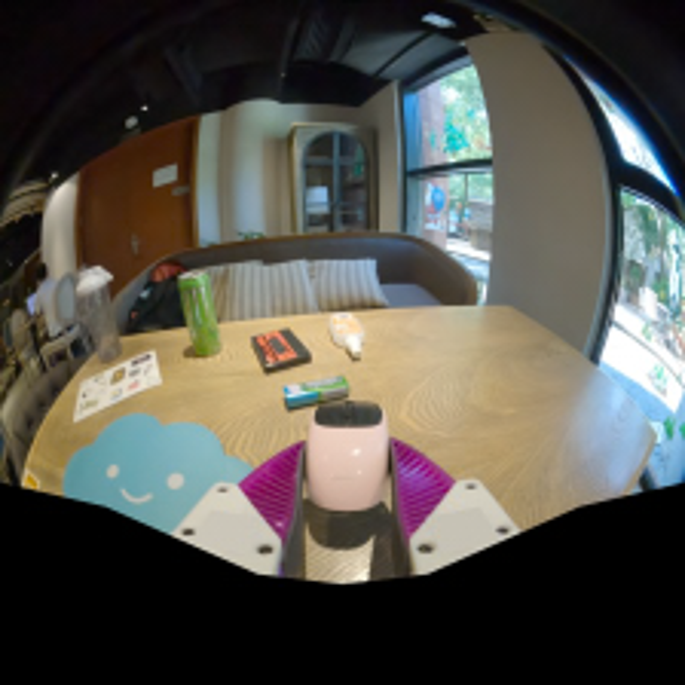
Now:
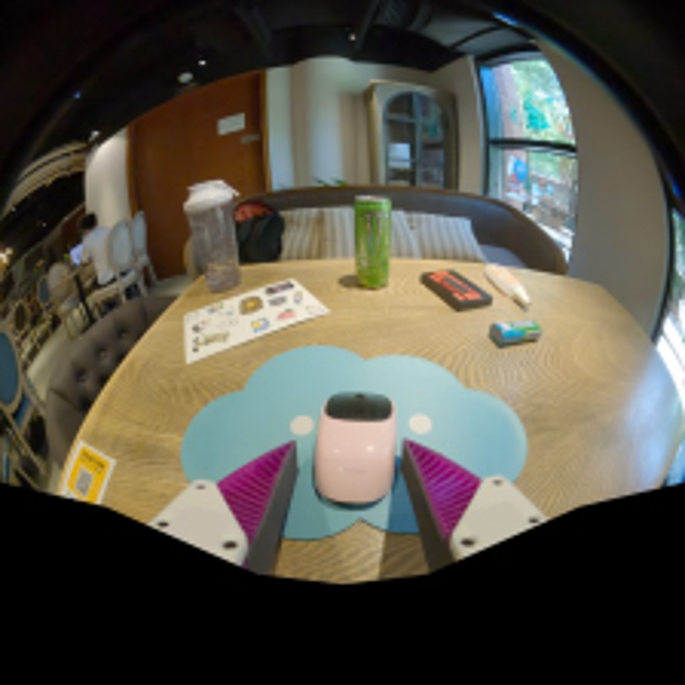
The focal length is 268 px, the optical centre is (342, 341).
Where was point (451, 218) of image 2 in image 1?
[354, 261]
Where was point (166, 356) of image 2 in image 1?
[66, 415]
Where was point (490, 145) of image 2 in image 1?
[408, 177]
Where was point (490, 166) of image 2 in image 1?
[408, 199]
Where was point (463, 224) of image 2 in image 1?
[366, 266]
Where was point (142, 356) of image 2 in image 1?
[55, 413]
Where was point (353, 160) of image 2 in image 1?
[274, 209]
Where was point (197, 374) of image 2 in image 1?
[77, 430]
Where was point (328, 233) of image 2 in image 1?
[229, 292]
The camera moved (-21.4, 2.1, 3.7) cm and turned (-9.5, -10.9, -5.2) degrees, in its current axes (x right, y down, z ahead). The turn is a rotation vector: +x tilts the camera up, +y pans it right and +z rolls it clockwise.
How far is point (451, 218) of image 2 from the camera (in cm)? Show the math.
Same point in image 1: (354, 261)
Lens distortion: too large to triangulate
Estimated depth ≈ 122.6 cm
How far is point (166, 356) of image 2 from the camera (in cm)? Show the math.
Same point in image 1: (66, 415)
Lens distortion: too large to triangulate
Estimated depth ≈ 32.4 cm
